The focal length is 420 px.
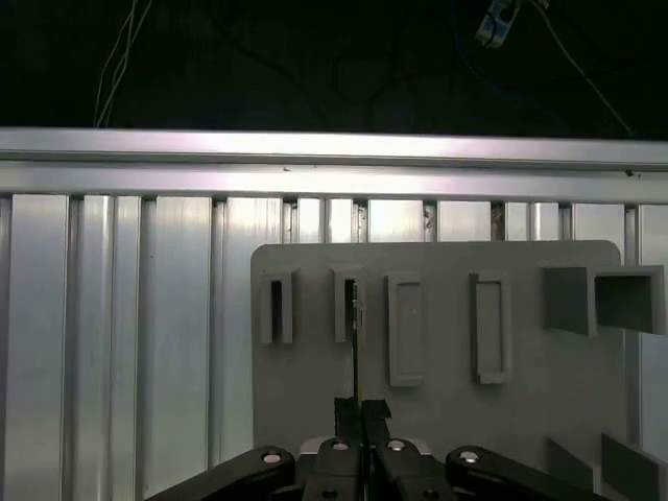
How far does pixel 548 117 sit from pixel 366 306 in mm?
1101

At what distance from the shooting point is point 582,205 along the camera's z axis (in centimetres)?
23.9

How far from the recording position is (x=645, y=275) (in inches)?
7.65

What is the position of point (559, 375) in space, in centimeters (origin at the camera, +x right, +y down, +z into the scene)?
(12.7, 6.6, 22.8)

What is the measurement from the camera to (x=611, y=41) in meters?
1.100

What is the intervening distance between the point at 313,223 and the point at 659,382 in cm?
22.1

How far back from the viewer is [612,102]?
1097 mm

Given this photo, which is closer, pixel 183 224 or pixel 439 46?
pixel 183 224

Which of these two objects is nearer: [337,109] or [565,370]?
[565,370]

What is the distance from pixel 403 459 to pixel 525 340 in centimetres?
14.8

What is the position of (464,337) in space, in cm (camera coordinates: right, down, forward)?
(7.3, 4.4, 22.6)

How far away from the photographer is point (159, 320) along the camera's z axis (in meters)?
0.230

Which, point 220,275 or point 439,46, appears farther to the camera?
point 439,46

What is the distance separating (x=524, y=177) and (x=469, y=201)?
36 millimetres

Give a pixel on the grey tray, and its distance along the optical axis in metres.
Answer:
(304,408), 0.223 metres

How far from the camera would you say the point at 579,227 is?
0.238 meters

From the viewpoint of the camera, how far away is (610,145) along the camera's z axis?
9.45 inches

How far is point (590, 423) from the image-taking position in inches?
8.94
